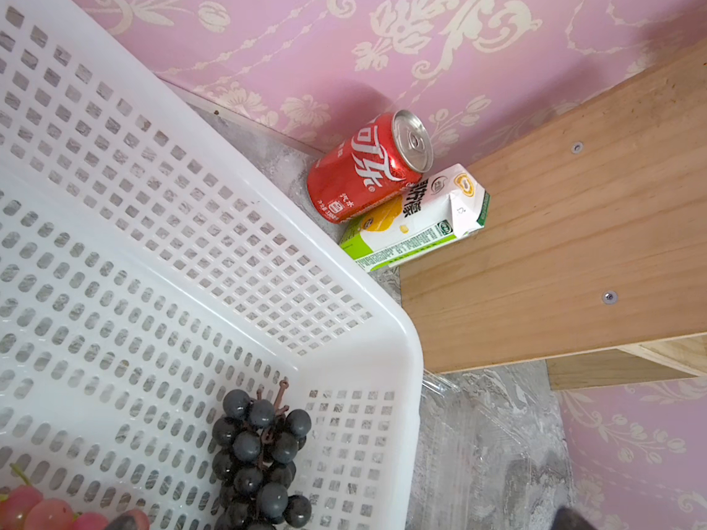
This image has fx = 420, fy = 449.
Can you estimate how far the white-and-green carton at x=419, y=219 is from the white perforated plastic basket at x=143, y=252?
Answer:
22.2 cm
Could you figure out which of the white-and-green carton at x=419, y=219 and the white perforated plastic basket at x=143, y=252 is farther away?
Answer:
The white-and-green carton
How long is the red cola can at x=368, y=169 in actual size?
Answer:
12.1 cm
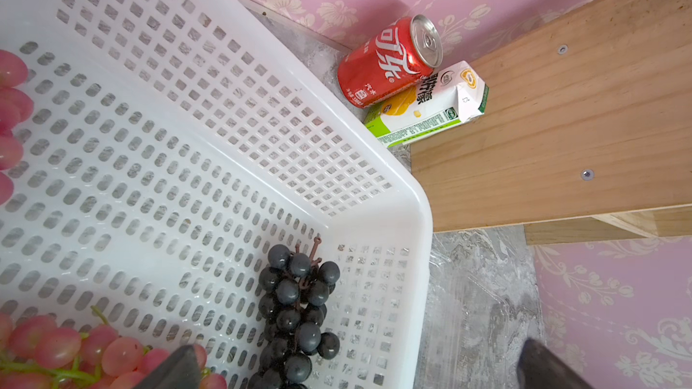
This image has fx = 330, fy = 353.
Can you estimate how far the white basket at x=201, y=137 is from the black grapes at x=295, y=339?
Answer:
17.0 cm
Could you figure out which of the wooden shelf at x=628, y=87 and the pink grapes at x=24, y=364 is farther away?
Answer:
The wooden shelf
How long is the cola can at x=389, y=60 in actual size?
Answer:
12.1 cm
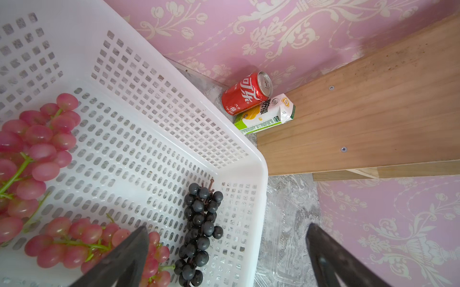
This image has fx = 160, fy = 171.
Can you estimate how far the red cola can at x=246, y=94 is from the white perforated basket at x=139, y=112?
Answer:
20.7 cm
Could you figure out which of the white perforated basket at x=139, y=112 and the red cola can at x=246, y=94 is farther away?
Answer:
The red cola can
